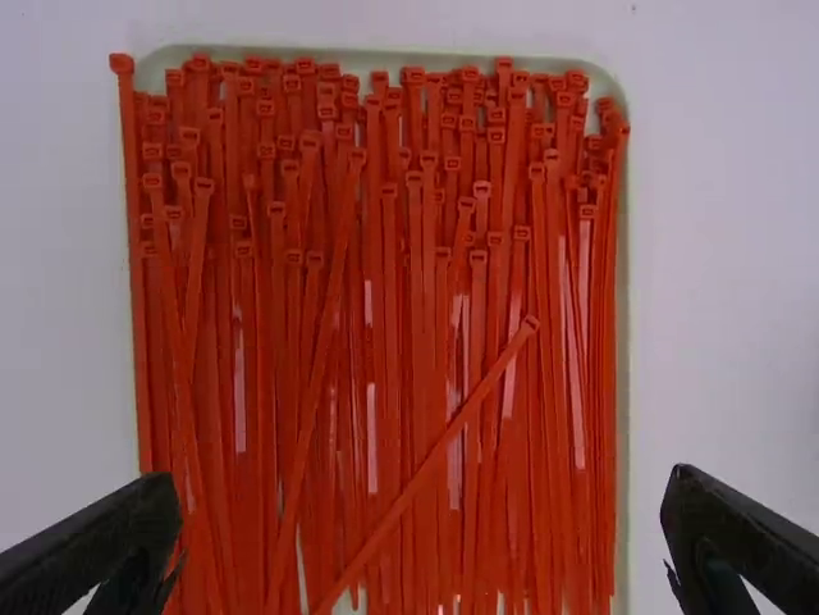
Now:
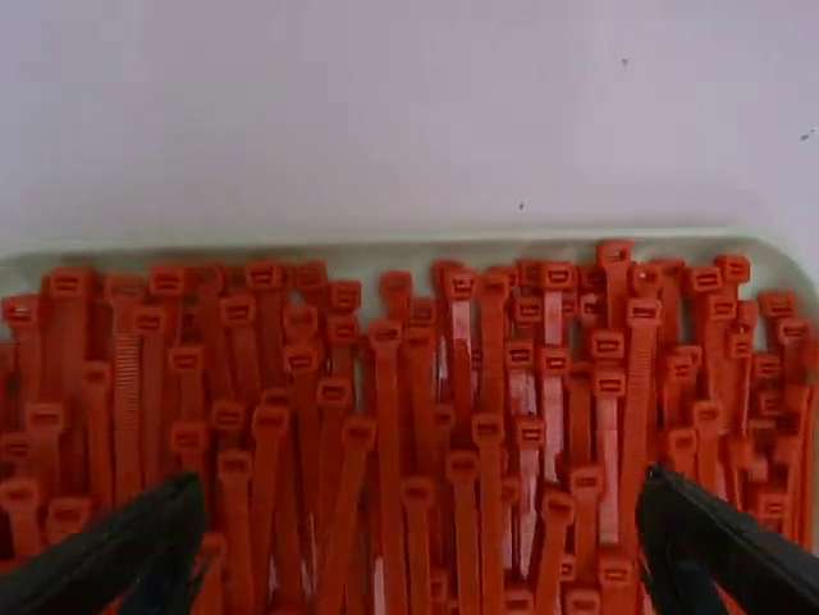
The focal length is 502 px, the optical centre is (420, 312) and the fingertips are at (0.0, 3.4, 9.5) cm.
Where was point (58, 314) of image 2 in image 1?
[193, 82]
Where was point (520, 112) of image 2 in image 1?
out of view
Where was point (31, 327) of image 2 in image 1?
[179, 87]
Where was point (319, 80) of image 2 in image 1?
out of view
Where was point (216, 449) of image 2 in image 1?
[280, 159]
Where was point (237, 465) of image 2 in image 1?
[291, 168]
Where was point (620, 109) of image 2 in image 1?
out of view
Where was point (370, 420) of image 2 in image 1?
[363, 148]
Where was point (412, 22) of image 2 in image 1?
out of view
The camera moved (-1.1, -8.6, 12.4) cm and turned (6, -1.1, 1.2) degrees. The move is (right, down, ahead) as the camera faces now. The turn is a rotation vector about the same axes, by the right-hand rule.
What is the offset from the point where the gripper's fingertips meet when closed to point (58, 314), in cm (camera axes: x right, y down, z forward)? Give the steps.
Match in image 1: (193, 82)
Lens distortion: small
Without the rotation = (193, 82) rotated by (-6, 1.1, -1.2) degrees = (209, 149)
Parallax in y = 149 - 314 = -165 px
Pixels from centre = 149 - 312 = -163 px
Depth = (focal length * move down - pixels from centre * move ahead) / parallax = (502 * (-8.6) - (-163) * 12.4) / (-165) = (-4317.2 - (-2021.2)) / (-165) = -2296 / (-165) = 13.9 cm
Right of the camera ≈ -10.2 cm
Down from the camera ≈ 0.1 cm
Offset = (right, down, depth) - fingertips = (-10.2, 0.1, 13.9) - (0.0, 3.4, 9.5) = (-10.2, -3.3, 4.4) cm
Would the fingertips close on that exact spot? no
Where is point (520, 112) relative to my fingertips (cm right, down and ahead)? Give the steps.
Match in image 1: out of view, so can't triangulate
Depth ≈ 16.4 cm
Right of the camera = (x - centre x) * depth / focal length = (520 - 420) * 16.4 / 502 = 3.3 cm
Down from the camera = (y - centre y) * depth / focal length = (112 - 312) * 16.4 / 502 = -6.5 cm
Offset = (right, down, depth) - fingertips = (3.3, -6.5, 16.4) - (0.0, 3.4, 9.5) = (3.3, -9.9, 6.9) cm
Would the fingertips close on that exact spot? no
